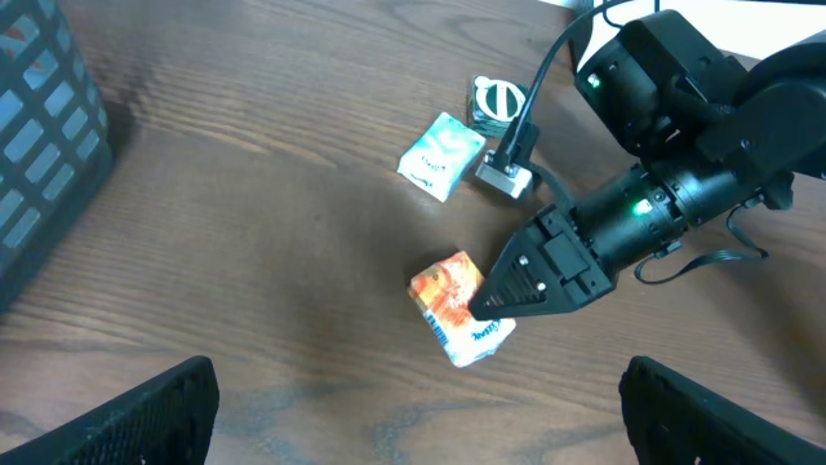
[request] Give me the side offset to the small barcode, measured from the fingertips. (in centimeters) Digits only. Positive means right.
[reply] 1.0
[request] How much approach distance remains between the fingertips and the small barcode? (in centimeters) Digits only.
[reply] 19.0
